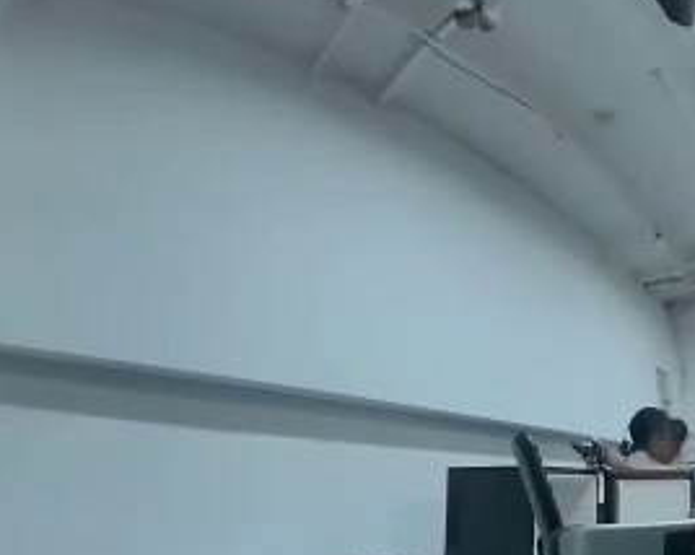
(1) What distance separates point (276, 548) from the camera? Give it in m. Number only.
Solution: 1.100
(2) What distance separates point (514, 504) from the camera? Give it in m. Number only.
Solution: 0.945
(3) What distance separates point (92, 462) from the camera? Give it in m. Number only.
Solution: 0.952
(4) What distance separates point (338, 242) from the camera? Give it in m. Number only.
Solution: 1.607
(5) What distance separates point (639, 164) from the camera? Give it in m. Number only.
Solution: 2.658
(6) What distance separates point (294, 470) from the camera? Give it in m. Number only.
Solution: 1.259
